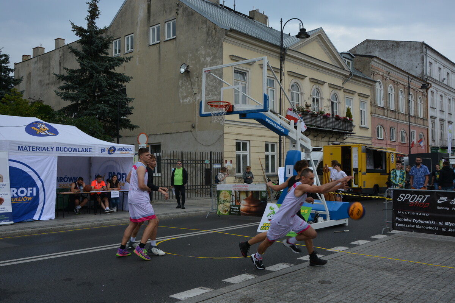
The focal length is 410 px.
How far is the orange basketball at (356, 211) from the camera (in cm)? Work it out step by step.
Edges: (356, 201), (356, 220)
True size ~ 30.9 cm
Apparent size = 220 - 201 = 19 px
Depth = focal length * true size / apparent size = 410 * 30.9 / 19 = 666.8 cm
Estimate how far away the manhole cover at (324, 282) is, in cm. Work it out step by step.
Edges: (318, 281), (331, 282)
True size ~ 18.4 cm
Apparent size = sqrt((331 - 318)**2 + (282 - 281)**2) = 13 px
Depth = focal length * true size / apparent size = 410 * 18.4 / 13 = 580.3 cm
